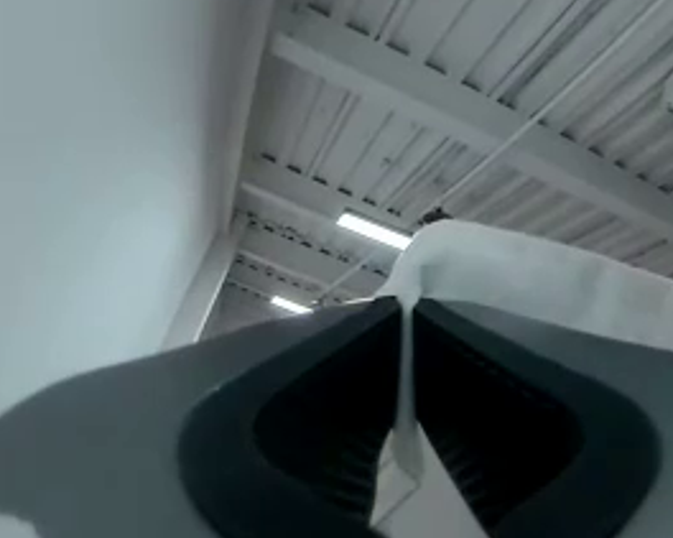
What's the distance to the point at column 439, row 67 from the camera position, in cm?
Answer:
Roughly 193.9 centimeters
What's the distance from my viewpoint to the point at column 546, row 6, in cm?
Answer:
Roughly 136.5 centimeters
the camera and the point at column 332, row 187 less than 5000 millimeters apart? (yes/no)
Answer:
Yes
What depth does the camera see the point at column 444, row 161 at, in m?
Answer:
Roughly 2.763 meters
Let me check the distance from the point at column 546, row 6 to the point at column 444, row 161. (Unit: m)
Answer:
Roughly 1.475 meters
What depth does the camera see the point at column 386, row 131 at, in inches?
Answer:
Roughly 103.2 inches
